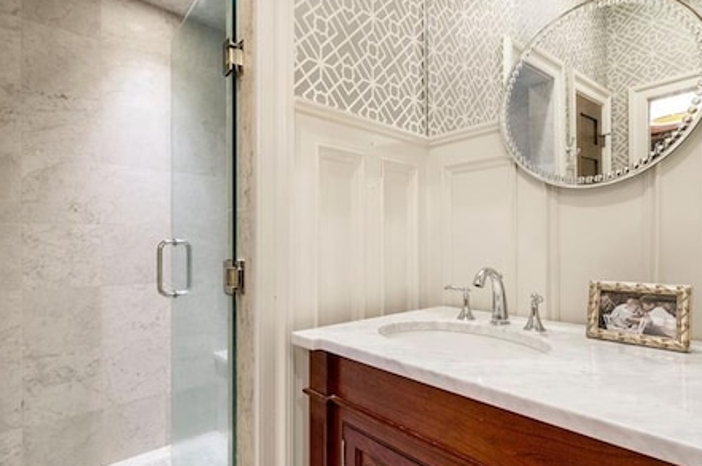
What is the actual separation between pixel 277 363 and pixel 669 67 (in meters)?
1.27

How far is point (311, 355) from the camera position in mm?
1114

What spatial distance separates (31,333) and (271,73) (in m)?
1.65

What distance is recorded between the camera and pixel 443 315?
1.35 meters

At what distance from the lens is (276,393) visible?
113cm

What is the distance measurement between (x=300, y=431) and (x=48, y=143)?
1.74m

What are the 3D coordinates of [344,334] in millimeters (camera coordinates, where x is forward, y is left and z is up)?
(1057, 19, -270)

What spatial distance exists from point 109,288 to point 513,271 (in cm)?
187

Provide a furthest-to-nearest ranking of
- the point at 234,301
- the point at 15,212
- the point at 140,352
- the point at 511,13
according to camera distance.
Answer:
the point at 140,352 > the point at 15,212 > the point at 511,13 > the point at 234,301

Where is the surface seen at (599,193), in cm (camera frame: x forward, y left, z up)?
(115, -69, 11)

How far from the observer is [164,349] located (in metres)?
2.16

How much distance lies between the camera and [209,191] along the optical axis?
5.03 ft

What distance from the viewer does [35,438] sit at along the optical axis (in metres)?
1.78

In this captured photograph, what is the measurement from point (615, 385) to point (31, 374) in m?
2.22

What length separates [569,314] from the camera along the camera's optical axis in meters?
1.19

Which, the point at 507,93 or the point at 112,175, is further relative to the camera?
the point at 112,175

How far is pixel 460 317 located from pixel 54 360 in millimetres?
1847

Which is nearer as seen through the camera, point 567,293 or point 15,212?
point 567,293

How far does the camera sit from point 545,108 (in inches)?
50.5

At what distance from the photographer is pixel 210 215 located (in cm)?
148

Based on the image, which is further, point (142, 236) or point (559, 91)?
point (142, 236)

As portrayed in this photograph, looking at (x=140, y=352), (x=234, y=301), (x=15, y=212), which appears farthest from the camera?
(x=140, y=352)

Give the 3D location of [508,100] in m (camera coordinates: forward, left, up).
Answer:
(1.34, -0.51, 0.43)
